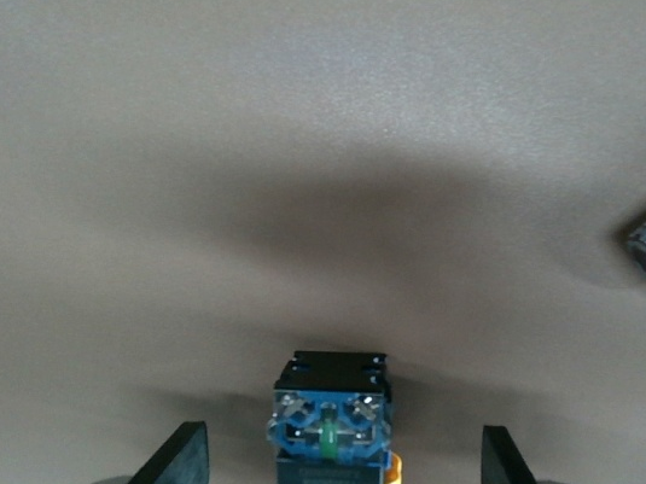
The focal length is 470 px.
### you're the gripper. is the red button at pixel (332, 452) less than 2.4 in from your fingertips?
yes

